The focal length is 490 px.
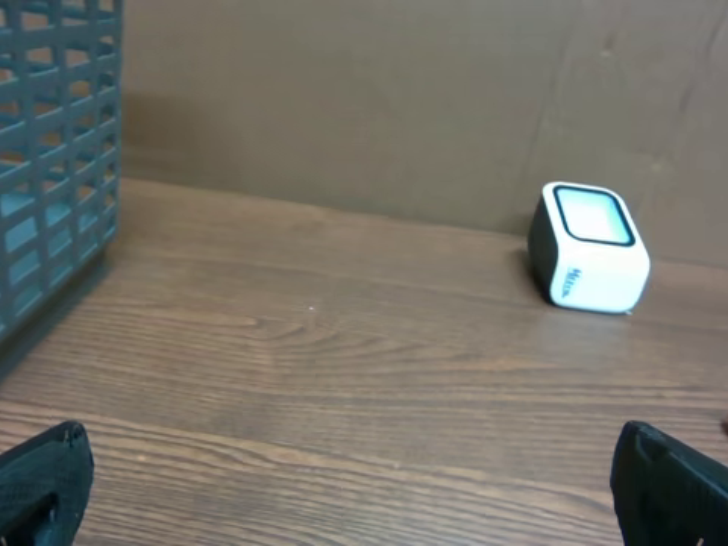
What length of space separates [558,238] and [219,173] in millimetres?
409

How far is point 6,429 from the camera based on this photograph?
27.3cm

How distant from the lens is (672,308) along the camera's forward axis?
1.691ft

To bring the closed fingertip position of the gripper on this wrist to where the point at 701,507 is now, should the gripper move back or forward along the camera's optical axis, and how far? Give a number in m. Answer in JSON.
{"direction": "back", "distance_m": 0.027}

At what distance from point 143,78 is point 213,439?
18.36 inches

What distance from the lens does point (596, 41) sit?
20.49 inches

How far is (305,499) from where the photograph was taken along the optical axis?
0.268 m

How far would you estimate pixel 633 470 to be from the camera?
0.267 ft

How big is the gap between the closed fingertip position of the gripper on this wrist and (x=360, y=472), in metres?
0.210

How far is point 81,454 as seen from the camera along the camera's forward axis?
8.3 centimetres

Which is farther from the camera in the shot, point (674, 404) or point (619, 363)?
point (619, 363)

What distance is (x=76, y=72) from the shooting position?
294 millimetres

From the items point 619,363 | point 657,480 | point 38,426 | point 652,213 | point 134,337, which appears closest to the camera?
point 657,480

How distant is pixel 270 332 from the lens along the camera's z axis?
15.24 inches

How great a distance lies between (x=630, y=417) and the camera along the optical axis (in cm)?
36.4

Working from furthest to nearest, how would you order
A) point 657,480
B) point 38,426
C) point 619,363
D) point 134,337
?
point 619,363
point 134,337
point 38,426
point 657,480

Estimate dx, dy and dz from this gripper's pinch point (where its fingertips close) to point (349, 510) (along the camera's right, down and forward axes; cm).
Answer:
(-0.3, 9.5, 17.0)

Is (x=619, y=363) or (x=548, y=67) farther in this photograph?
(x=548, y=67)

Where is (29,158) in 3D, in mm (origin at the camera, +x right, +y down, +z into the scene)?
(-186, -64, 265)

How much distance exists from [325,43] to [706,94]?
0.414 metres

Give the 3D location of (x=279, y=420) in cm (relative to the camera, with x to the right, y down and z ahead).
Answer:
(-5.4, 9.4, 31.2)

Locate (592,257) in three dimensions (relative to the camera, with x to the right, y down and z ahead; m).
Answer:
(0.211, -0.015, 0.464)

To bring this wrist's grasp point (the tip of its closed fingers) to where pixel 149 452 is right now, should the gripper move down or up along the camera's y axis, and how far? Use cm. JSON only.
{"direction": "down", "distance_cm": 6.9}

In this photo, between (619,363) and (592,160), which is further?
(592,160)

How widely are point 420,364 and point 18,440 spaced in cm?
26.5

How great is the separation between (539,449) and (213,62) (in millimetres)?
514

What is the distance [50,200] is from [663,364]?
48.3cm
